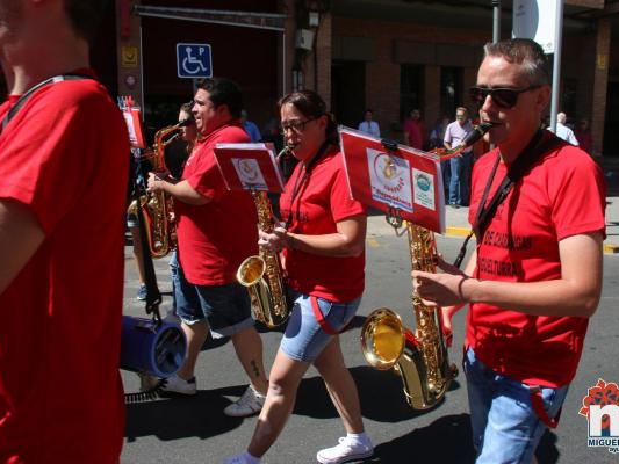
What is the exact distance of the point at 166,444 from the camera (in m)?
3.44

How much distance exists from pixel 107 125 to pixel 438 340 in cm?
184

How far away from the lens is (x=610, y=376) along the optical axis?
13.8ft

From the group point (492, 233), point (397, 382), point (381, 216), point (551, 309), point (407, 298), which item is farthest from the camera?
point (381, 216)

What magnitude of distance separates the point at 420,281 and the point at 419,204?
294 millimetres

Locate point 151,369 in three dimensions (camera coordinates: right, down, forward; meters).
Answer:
(-0.42, 0.37, 1.63)

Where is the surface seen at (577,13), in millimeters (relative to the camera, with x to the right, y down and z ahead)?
(7519, -6135, 16834)

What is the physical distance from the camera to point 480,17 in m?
16.5

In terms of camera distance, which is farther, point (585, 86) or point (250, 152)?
point (585, 86)

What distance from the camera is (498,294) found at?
1.81 m

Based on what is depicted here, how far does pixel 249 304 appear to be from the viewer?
376cm

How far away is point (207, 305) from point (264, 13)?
10938 millimetres

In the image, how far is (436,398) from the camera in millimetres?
2687

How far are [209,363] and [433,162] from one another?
3.03 meters

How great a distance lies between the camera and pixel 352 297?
9.71 feet

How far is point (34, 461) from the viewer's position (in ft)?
4.19

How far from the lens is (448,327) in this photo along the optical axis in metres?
2.59

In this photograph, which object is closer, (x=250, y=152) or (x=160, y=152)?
(x=250, y=152)

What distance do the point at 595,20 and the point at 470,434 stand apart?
17.2 meters

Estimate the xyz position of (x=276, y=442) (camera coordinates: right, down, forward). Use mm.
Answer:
(-184, 1199, 3447)

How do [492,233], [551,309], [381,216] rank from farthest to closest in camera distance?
1. [381,216]
2. [492,233]
3. [551,309]

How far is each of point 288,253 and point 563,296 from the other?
1.59m
